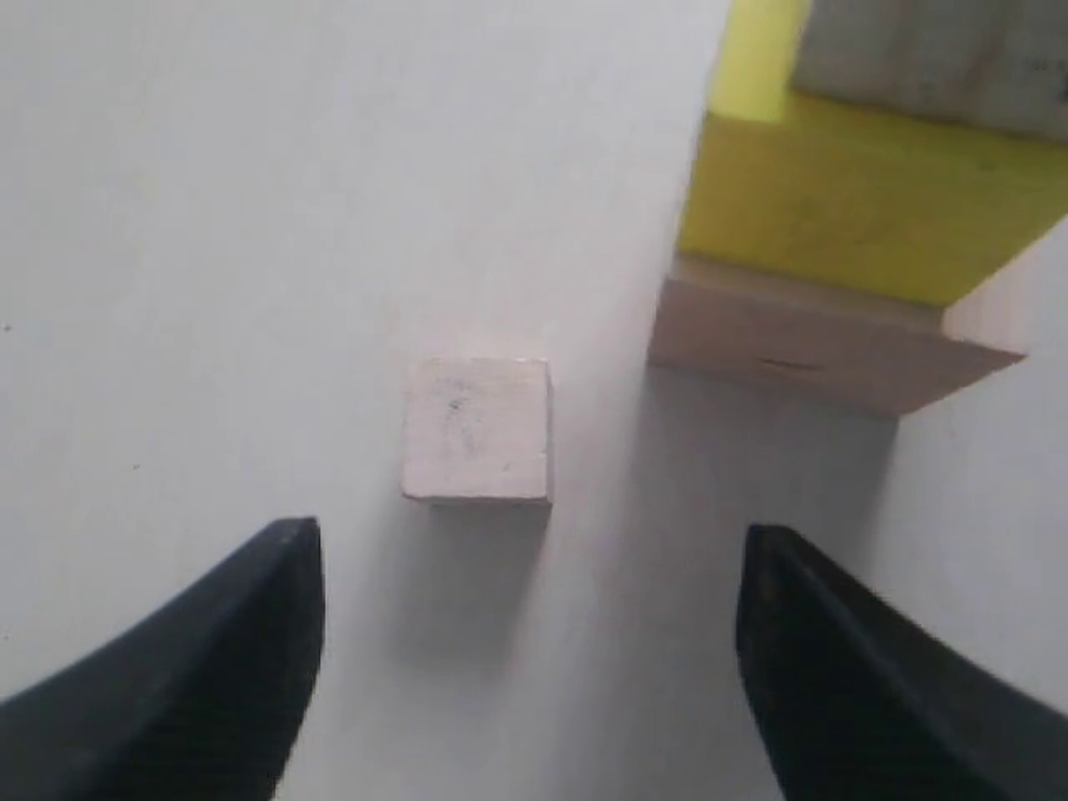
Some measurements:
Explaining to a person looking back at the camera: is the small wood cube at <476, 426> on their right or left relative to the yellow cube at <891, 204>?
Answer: Right.
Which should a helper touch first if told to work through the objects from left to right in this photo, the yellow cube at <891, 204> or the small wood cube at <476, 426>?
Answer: The small wood cube.
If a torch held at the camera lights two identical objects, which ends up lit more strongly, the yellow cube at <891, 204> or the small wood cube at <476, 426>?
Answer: The yellow cube.
